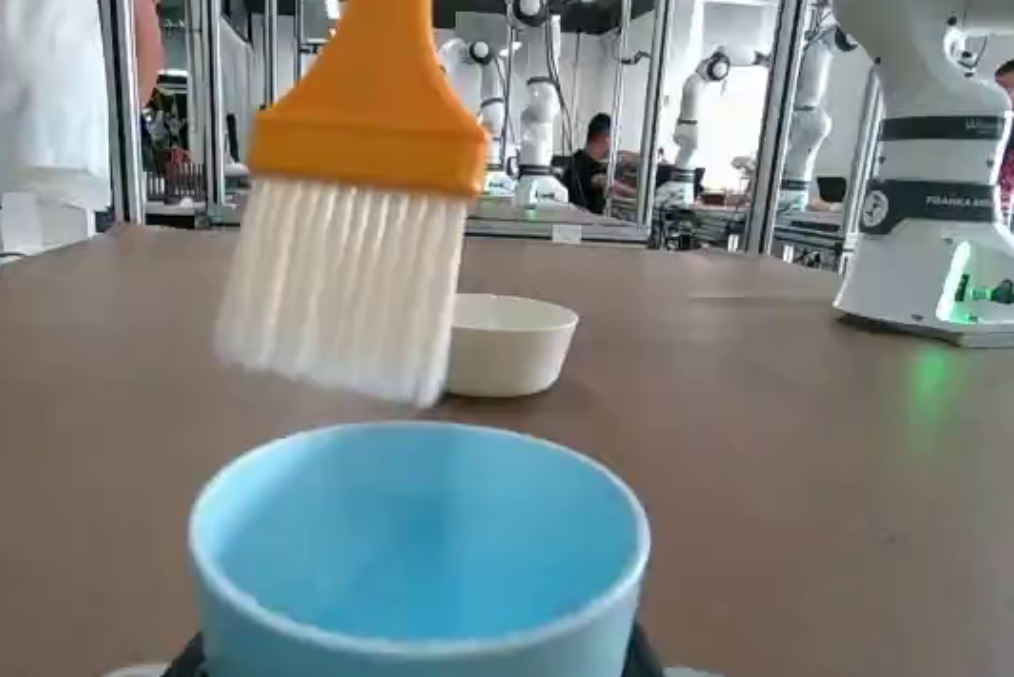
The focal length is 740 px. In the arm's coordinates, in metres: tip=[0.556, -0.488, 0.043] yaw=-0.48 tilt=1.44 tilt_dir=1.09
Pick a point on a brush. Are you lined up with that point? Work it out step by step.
Brush: pixel (359, 191)
Going straight down, the gripper lands at: (433, 612)
Gap right in the image ≈ -0.019 m
Gap up in the image ≈ 0.022 m
Image right, in the arm's axes = (cos(yaw), sin(yaw)) = (cos(-0.48), sin(-0.48)) = (0.887, -0.462)
Image up, in the arm's axes = (-sin(yaw), cos(yaw)) = (0.462, 0.887)
Move = gap right × image right + gap up × image up = -0.019 × (0.887, -0.462) + 0.022 × (0.462, 0.887) = (-0.007, 0.028) m
New position = tip + move = (0.556, -0.488) + (-0.007, 0.028) = (0.549, -0.460) m
Length of the move = √((-0.007)² + 0.028²) = 0.029 m
Lined up (within 0.02 m)? 0.029 ≥ 0.02, so no
